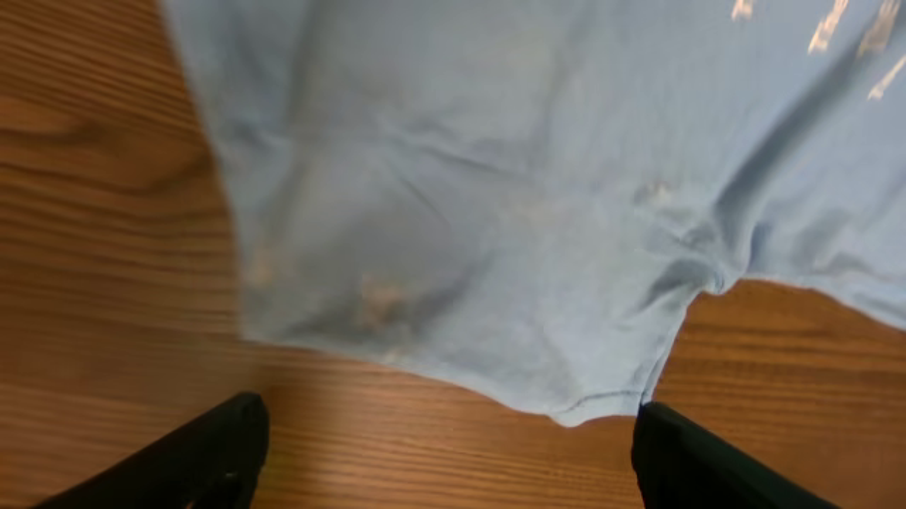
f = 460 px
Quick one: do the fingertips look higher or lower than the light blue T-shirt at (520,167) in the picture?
Lower.
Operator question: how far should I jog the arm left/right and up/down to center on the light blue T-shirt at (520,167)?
Right by 1.1 inches; up by 0.9 inches.
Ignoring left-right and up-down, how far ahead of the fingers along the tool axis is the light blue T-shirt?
4.4 inches.
